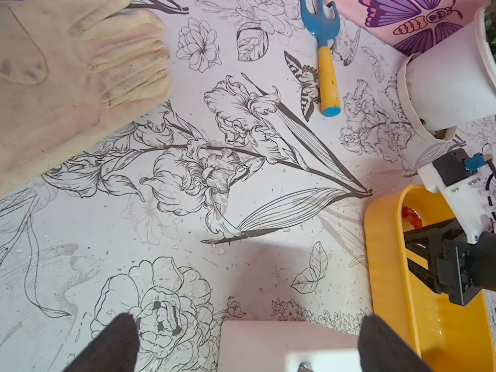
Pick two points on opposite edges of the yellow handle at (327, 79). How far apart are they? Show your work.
Real size ≈ 10.5 cm
Edge pixels: (325, 46), (331, 116)
Size in the image = √((331 − 325)² + (116 − 46)²) = 70 px
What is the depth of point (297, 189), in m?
0.375
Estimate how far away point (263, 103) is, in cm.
37.9
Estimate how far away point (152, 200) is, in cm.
28.4
